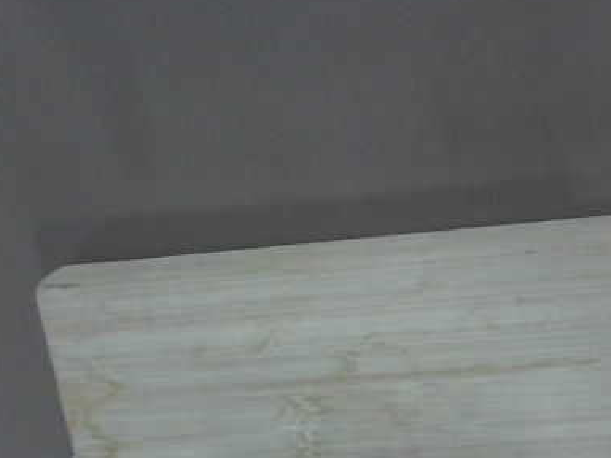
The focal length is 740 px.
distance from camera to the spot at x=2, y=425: 25.6cm
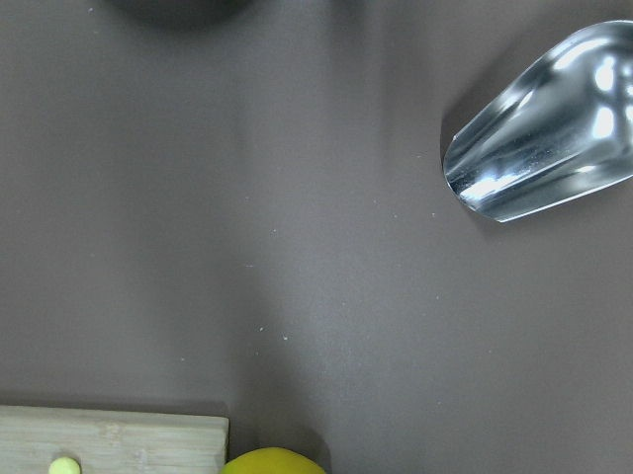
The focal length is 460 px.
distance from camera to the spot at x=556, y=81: 29.3cm
